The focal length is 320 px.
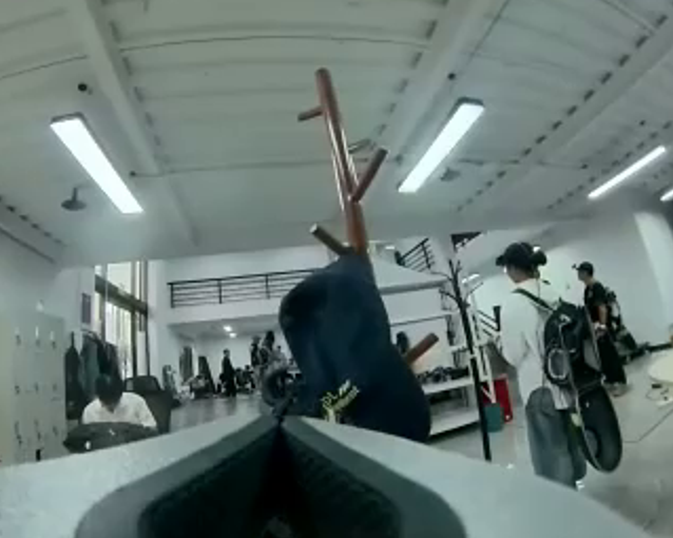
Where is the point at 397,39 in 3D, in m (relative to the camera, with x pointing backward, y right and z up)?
(-1.737, 0.422, 1.422)

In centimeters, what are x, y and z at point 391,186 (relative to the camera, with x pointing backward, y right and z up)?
(-359.5, 63.8, 93.3)

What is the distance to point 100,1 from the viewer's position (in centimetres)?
99.7

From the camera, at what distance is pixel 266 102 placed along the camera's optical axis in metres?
2.035

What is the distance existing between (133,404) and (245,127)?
86.20 inches

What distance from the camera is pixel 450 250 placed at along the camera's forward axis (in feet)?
15.053

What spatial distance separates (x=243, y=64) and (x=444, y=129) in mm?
1396

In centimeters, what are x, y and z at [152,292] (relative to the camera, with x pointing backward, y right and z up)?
(-421.4, -269.2, -36.4)

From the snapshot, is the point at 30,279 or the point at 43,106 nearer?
the point at 43,106

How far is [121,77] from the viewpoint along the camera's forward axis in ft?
4.492

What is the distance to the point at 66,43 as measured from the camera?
1123 mm

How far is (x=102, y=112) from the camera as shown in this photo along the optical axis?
165.9 cm

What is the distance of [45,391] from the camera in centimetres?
226.0

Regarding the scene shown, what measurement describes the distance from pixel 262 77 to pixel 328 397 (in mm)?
2049

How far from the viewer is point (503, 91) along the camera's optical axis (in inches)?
92.11

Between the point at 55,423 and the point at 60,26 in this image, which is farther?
the point at 55,423

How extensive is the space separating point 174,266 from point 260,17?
3.865m

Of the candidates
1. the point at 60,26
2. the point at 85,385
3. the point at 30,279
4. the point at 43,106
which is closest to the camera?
the point at 60,26

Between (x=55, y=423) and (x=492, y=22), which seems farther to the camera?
(x=55, y=423)

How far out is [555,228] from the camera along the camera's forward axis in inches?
206.74

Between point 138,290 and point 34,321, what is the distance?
186.7 cm

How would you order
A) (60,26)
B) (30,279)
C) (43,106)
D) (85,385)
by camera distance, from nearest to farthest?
(60,26) < (43,106) < (30,279) < (85,385)

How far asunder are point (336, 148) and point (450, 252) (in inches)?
171.80
